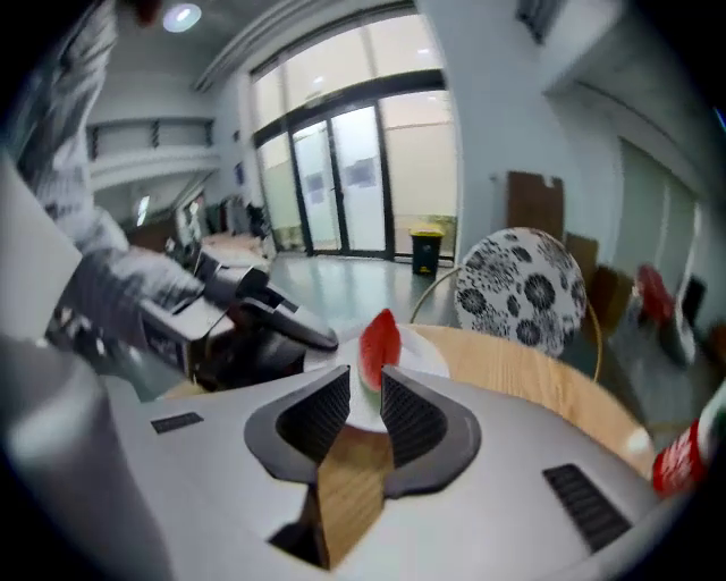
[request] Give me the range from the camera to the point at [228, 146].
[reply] Approximately 2.41 m
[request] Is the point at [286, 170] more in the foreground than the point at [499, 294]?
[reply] No
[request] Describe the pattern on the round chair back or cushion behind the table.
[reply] It has dark flower-like shapes on a white background.
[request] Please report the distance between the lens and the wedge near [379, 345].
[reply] Approximately 0.15 m
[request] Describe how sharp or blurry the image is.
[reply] Somewhat blurry and soft
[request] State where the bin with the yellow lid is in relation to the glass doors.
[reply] The bin stands on the floor just to the right of the glass doors.
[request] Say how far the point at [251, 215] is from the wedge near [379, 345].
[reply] Approximately 3.52 m
